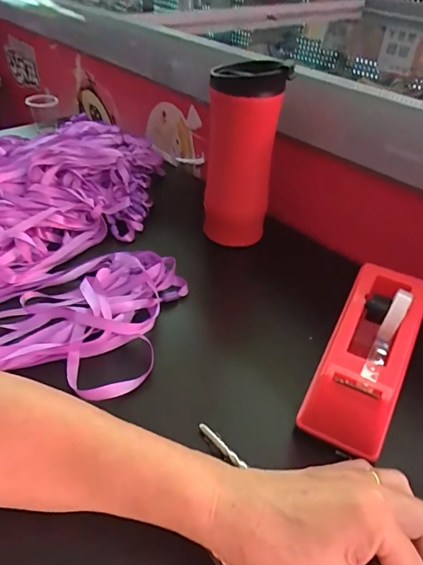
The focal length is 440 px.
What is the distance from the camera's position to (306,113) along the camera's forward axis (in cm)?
48.3

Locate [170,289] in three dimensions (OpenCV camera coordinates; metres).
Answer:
(-0.041, 0.007, 0.444)

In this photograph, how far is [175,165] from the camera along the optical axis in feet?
2.362

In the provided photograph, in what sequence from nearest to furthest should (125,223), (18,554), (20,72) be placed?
(18,554)
(125,223)
(20,72)

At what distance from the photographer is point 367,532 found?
22.3cm

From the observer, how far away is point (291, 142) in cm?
50.5

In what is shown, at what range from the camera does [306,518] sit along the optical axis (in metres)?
0.227

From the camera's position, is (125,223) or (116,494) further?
(125,223)

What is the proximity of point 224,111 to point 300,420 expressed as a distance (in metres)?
0.290

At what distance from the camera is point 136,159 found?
575 millimetres

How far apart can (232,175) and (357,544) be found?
36.3cm

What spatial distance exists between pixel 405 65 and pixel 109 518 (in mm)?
2794

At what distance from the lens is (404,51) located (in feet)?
7.844

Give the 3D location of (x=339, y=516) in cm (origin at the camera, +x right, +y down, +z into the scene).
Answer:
(6.6, 12.1, 22.6)

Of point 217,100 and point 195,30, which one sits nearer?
point 217,100

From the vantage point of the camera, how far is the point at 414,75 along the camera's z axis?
2335 millimetres

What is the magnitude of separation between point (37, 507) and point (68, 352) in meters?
0.129

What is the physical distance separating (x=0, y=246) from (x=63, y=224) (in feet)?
0.245

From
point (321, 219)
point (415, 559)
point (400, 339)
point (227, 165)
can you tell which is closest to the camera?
point (415, 559)

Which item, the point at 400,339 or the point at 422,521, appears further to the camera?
the point at 400,339

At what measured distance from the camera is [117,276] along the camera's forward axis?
449 mm

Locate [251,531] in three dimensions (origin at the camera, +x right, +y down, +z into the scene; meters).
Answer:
(0.020, 0.126, 0.223)

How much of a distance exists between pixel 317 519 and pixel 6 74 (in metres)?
1.487
